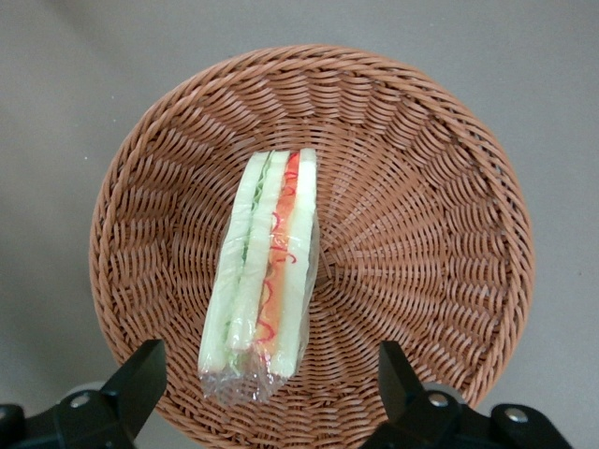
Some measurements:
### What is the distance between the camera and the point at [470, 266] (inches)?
10 in from the camera.

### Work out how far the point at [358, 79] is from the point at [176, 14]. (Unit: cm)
15 cm

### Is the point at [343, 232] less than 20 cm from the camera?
No

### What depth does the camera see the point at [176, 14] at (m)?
Its depth is about 0.27 m.

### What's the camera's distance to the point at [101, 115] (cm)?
Around 28 cm.

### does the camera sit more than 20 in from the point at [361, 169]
No

